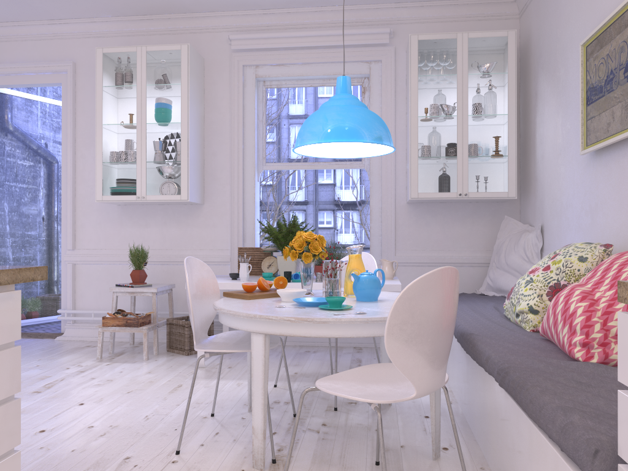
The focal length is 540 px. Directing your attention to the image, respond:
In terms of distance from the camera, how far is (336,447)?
242cm

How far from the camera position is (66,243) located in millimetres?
5088

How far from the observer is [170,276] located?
16.1 feet

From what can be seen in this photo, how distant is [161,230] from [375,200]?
76.4 inches

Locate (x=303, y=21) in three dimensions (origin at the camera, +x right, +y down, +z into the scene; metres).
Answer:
(-0.09, -1.88, 4.78)

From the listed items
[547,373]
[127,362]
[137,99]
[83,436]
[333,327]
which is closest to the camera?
[547,373]

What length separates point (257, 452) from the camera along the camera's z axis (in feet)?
7.17

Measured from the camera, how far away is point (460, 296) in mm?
4189

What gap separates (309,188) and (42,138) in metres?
3.68

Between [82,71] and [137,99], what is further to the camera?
[82,71]

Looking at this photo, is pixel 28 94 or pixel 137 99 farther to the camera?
pixel 28 94

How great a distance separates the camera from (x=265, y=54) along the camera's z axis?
4819mm

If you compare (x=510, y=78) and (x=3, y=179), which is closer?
(x=510, y=78)

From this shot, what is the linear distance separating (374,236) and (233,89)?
181cm

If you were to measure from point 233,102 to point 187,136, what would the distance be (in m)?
0.61

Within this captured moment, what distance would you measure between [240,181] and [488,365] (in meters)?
3.19

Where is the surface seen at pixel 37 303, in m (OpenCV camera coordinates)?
(-2.94, 0.72, 5.78)

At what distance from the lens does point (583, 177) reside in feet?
10.4

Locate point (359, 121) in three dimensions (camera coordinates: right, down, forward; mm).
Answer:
(232, -581, 2764)

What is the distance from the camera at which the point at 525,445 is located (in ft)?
5.49

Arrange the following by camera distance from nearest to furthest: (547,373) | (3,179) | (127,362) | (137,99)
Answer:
(547,373) < (127,362) < (137,99) < (3,179)

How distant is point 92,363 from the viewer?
13.3ft

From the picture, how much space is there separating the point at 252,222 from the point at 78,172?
1695mm
